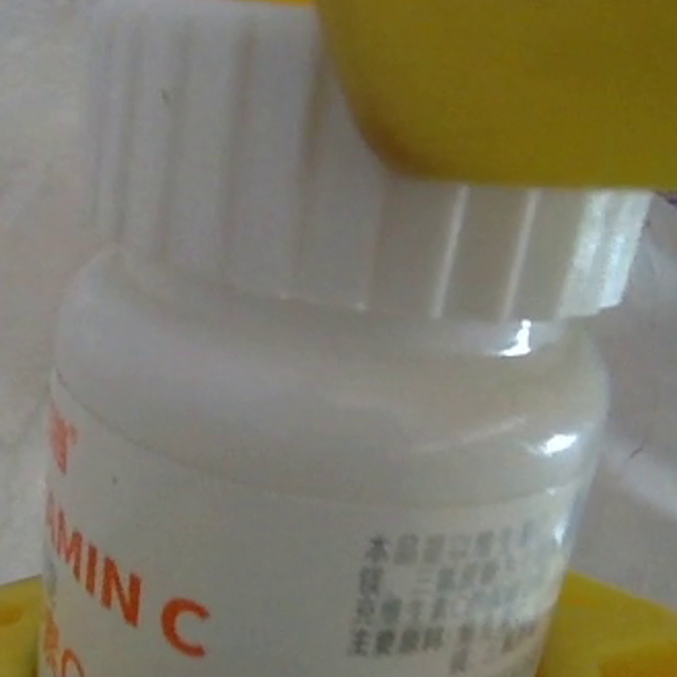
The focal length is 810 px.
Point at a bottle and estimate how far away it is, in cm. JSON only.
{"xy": [328, 379], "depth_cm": 5.6}
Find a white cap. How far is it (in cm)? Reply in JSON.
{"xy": [237, 173], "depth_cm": 5.6}
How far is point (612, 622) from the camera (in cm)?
7.6
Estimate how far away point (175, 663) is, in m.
0.06
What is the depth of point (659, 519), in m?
0.42
